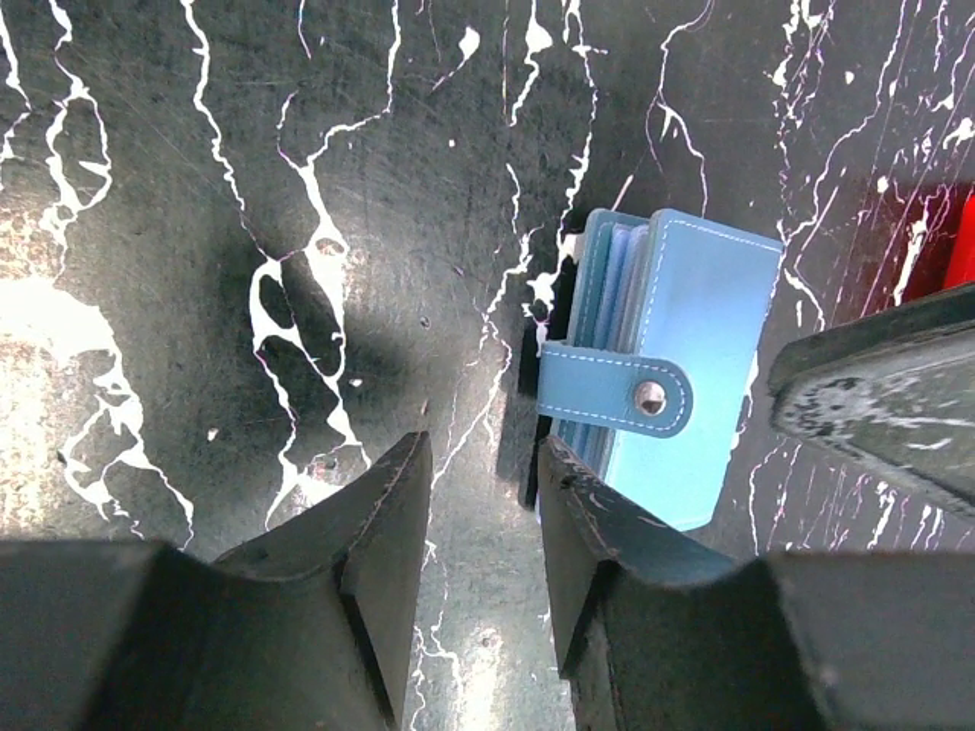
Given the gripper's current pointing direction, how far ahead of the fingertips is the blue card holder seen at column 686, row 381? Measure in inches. About 0.8 in.
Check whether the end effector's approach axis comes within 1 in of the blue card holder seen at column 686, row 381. No.
